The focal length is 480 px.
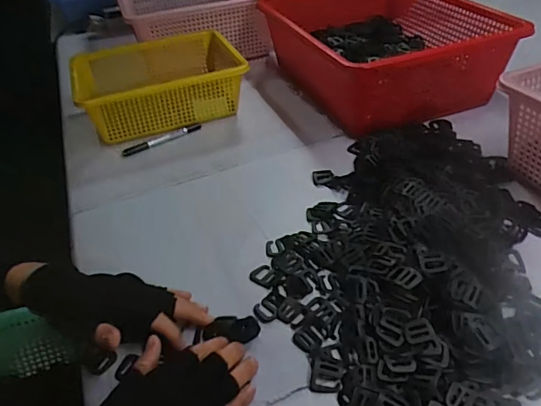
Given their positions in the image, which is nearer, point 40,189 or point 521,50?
point 40,189

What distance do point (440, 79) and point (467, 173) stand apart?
0.228 meters

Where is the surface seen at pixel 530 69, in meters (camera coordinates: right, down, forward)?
(0.310, -0.159, 0.567)

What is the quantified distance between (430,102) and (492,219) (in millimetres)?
293

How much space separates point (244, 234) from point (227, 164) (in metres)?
0.156

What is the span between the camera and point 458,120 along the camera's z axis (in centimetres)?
74.1

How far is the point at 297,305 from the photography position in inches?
18.64

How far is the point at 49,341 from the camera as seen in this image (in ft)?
1.937

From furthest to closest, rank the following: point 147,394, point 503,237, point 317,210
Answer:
1. point 317,210
2. point 503,237
3. point 147,394

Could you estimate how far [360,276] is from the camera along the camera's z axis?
480 millimetres

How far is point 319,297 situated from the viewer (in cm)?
48.0

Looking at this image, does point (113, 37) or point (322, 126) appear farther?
point (113, 37)

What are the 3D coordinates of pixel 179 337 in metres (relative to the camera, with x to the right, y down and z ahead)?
(-0.084, 0.124, 0.440)

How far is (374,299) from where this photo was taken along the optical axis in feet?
1.492

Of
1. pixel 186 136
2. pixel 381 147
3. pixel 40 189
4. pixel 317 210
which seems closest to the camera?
pixel 317 210

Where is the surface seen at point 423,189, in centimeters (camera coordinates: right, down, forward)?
(18.2, -1.6, 56.5)

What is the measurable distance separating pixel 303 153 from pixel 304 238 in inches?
7.10

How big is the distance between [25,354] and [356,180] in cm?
47.1

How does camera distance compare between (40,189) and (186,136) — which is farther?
(40,189)

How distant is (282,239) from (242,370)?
178mm

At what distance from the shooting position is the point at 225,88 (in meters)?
0.741

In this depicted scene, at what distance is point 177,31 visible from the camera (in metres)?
0.889

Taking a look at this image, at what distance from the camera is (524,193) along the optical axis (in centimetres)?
57.7
